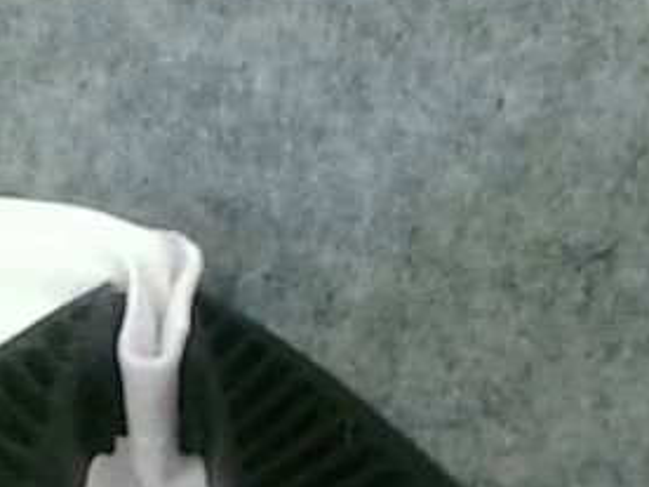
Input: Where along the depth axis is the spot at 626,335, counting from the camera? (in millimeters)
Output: 138
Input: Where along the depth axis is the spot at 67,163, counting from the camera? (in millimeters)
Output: 125
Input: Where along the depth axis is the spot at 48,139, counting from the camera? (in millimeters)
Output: 124
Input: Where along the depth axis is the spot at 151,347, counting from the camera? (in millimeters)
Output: 121
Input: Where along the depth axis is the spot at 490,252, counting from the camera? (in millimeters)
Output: 135
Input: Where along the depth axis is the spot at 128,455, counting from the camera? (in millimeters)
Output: 122
